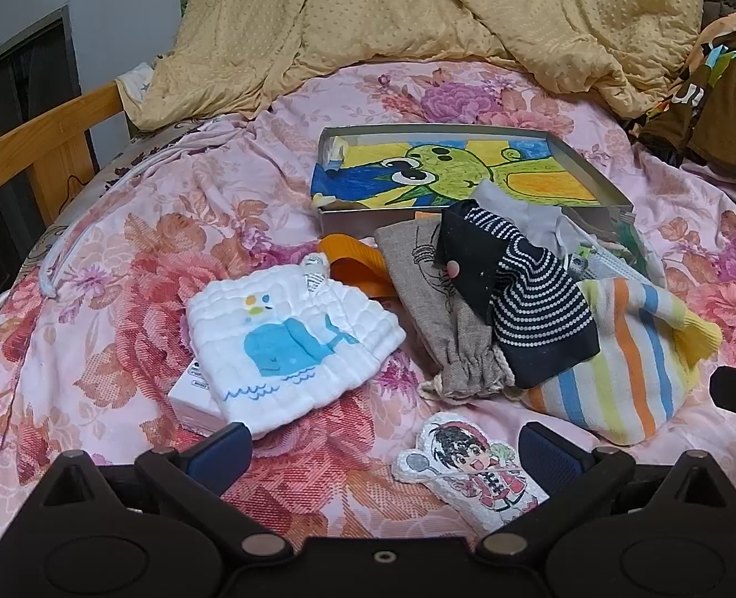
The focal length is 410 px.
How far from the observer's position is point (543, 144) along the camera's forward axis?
601 millimetres

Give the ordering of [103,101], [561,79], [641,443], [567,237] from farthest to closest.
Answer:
[561,79], [103,101], [567,237], [641,443]

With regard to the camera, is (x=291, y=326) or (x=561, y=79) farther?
(x=561, y=79)

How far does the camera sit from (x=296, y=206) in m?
0.474

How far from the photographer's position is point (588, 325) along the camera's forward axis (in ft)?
0.801

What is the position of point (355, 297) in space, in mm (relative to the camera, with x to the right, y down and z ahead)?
(-9, -1, 297)

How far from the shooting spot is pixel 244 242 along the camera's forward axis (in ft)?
1.272

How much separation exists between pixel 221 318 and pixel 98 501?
20.3 cm

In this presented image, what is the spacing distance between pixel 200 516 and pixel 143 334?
9.16 inches

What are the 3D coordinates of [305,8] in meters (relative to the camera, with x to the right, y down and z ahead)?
(-0.135, -0.606, 0.696)

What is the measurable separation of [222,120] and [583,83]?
62.4 cm

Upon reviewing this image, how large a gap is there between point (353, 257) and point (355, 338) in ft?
0.347

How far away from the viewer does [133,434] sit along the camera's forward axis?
0.724 feet

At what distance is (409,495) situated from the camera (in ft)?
0.679

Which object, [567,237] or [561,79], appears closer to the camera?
[567,237]

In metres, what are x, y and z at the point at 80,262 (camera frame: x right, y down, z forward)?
(-0.227, -0.033, 0.269)

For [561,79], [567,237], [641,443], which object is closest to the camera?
[641,443]

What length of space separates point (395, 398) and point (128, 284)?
211mm

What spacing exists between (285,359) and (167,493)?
0.581ft

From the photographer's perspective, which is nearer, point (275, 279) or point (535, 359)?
point (535, 359)

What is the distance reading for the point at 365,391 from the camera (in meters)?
0.265

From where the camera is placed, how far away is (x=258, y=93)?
0.691m

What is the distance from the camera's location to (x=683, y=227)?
0.423 meters
